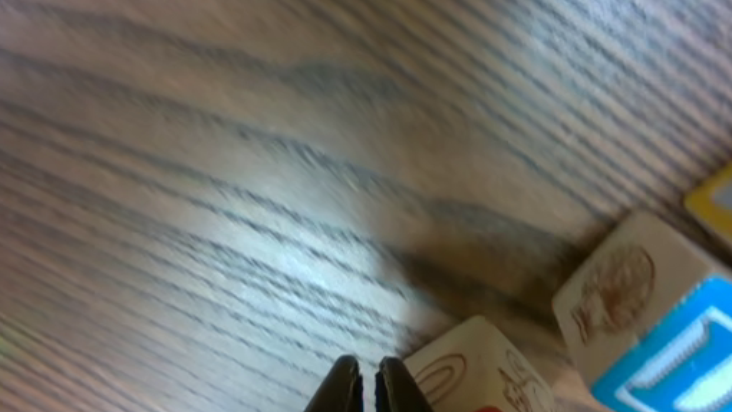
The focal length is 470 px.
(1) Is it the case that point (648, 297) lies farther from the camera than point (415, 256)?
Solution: no
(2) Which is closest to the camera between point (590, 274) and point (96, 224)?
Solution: I'd say point (590, 274).
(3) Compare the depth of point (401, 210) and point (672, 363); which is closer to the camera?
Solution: I'd say point (672, 363).
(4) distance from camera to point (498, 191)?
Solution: About 10.2 centimetres from the camera.
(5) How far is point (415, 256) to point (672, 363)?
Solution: Estimated: 5.4 centimetres.
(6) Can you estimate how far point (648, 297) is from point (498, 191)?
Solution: Around 3.5 centimetres.
